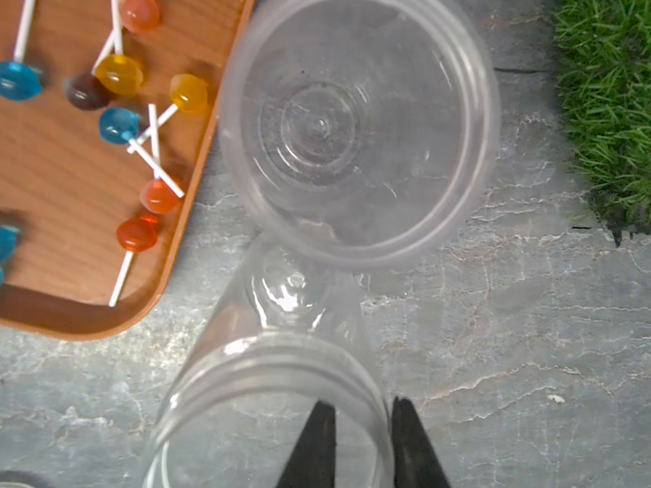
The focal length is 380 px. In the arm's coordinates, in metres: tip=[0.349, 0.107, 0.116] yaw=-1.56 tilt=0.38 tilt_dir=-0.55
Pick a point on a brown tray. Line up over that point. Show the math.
Brown tray: pixel (31, 163)
Going straight down, the gripper lands at: (321, 285)
Gap right in the image ≈ -0.120 m
Gap up in the image ≈ 0.058 m
Image right, in the arm's axes = (cos(yaw), sin(yaw)) = (cos(-1.56), sin(-1.56)) = (0.011, -1.000)
Image up, in the arm's axes = (-sin(yaw), cos(yaw)) = (1.000, 0.011)
Move = gap right × image right + gap up × image up = -0.120 × (0.011, -1.000) + 0.058 × (1.000, 0.011) = (0.057, 0.121) m
Goal = tip + move = (0.349, 0.107) + (0.057, 0.121) = (0.406, 0.228) m
Length of the move = √(0.057² + 0.121²) = 0.134 m
Lined up to begin with (within 0.02 m)? 0.134 ≥ 0.02, so no
